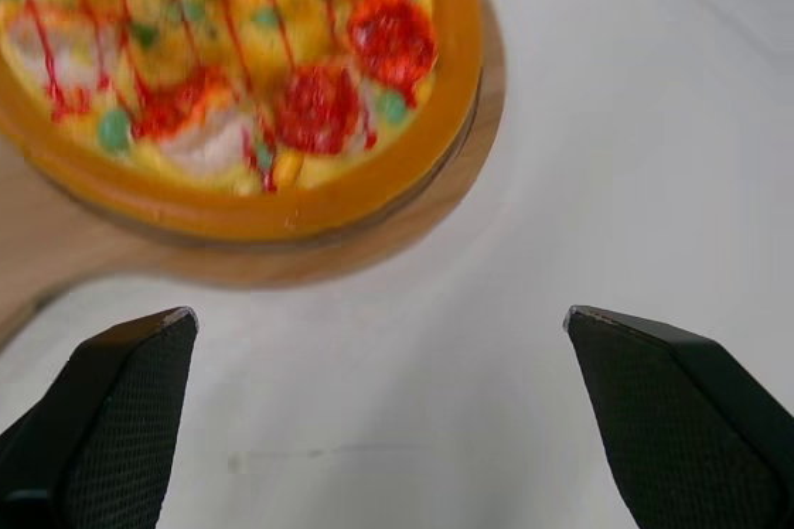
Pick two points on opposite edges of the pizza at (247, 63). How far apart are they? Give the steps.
True size: about 12.8 cm
Opposite edges: (7, 63), (436, 63)
Apparent size = 436 - 7 = 429 px
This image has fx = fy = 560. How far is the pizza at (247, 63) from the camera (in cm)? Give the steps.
Depth = focal length * true size / apparent size = 560 * 12.8 / 429 = 16.7 cm
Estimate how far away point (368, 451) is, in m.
0.17
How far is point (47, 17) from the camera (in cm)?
15.9
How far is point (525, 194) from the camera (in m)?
0.21
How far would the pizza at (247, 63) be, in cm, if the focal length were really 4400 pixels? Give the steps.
Depth = focal length * true size / apparent size = 4400 * 12.8 / 429 = 131.3 cm
